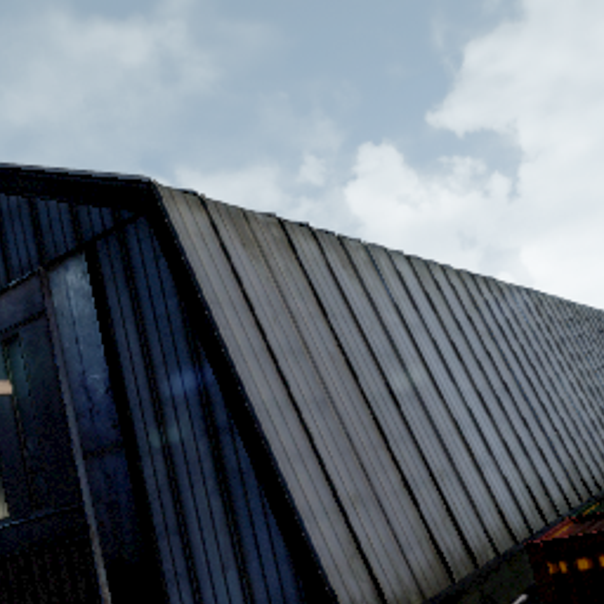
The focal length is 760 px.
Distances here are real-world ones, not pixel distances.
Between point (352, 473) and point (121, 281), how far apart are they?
6353 mm

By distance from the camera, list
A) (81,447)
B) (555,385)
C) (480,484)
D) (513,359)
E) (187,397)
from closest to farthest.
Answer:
(187,397) < (81,447) < (480,484) < (513,359) < (555,385)

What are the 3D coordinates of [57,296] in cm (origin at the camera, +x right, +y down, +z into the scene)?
(-554, -3, 1737)

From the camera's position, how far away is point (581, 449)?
1138 inches

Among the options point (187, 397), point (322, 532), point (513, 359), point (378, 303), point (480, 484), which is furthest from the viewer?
point (513, 359)

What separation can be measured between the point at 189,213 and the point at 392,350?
706 cm

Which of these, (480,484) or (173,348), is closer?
(173,348)

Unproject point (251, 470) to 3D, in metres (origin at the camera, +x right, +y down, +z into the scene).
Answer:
(-0.95, 3.26, 14.04)

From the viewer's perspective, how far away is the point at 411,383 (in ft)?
65.0

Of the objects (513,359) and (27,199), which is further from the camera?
(513,359)

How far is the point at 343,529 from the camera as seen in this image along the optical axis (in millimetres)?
13842

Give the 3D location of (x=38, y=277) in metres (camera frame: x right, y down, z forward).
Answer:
(-6.01, -0.46, 17.55)

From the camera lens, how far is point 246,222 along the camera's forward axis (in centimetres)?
1773

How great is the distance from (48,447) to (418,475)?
8.56 metres

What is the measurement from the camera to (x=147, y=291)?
15857mm

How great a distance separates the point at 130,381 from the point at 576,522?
949cm

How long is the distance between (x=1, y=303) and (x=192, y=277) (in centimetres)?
624

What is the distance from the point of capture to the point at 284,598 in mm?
13419

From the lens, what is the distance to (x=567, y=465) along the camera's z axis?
1040 inches

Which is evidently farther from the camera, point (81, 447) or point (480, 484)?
point (480, 484)

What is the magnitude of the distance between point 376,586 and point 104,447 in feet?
21.7

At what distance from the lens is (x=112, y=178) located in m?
16.1

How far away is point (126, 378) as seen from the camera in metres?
16.0
